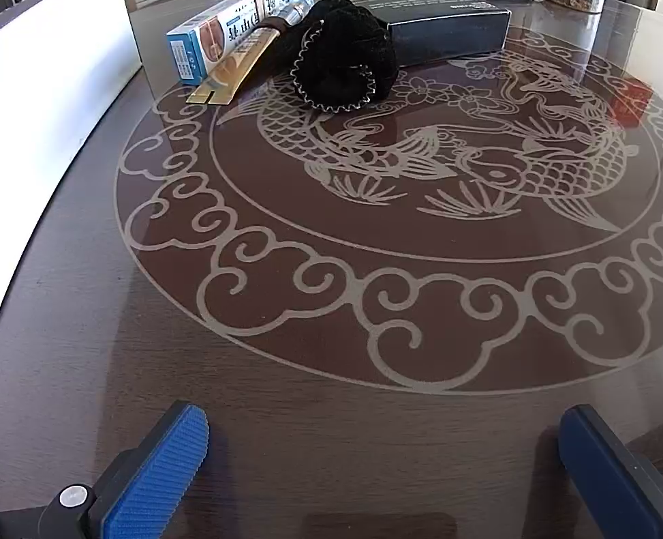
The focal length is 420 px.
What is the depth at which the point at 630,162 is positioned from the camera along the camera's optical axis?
0.177 m

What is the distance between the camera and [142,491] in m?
0.076

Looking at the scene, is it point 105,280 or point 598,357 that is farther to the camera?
point 105,280

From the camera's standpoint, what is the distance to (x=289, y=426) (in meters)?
0.116

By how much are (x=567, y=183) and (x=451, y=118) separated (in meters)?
0.070

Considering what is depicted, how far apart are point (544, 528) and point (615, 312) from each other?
0.082 meters

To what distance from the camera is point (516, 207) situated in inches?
6.33

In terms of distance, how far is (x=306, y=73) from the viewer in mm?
204

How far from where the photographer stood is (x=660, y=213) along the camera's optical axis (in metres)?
0.153

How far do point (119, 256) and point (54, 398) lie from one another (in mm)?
66

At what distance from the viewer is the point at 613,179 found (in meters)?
0.169

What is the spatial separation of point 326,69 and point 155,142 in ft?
0.338

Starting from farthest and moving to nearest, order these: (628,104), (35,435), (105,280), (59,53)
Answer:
(628,104) → (59,53) → (105,280) → (35,435)

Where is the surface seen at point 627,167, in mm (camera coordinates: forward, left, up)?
(174, -151, 56)

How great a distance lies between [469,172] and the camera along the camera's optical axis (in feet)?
0.575

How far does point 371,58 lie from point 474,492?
19.1cm

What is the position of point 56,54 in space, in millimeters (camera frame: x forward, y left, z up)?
(186, 168, 128)

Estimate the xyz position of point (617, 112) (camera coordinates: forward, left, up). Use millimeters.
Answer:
(208, -177, 103)

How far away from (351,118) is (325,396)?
146 millimetres

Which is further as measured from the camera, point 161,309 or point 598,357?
point 161,309

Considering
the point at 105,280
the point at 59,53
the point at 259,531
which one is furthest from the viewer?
the point at 59,53

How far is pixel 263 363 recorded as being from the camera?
0.424ft

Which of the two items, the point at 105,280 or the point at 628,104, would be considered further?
the point at 628,104
